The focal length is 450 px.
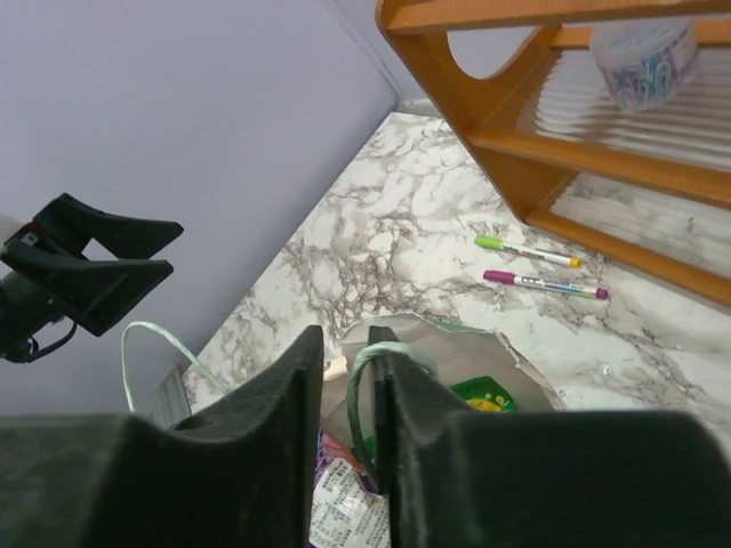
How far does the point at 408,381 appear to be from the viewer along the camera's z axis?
0.308ft

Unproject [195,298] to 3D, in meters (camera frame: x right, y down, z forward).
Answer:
(-0.351, 0.046, 0.917)

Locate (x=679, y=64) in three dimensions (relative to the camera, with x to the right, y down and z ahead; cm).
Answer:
(21.0, -14.3, 29.9)

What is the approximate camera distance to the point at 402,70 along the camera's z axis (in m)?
0.86

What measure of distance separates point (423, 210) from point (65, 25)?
608mm

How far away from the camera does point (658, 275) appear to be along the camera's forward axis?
1.294 ft

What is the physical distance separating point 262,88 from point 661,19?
27.18 inches

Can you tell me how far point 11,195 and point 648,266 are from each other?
887 millimetres

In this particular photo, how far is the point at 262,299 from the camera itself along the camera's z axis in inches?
34.33

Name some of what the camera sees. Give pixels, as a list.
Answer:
- string handle (352, 395)

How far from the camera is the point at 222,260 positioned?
91.4cm

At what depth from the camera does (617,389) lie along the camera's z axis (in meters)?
0.39

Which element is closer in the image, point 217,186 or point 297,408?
point 297,408

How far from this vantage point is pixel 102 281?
0.38 metres

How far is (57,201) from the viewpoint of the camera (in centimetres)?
43.7

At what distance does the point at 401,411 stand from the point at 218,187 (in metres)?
0.85

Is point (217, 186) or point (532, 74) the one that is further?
point (217, 186)

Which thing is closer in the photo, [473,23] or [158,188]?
[473,23]
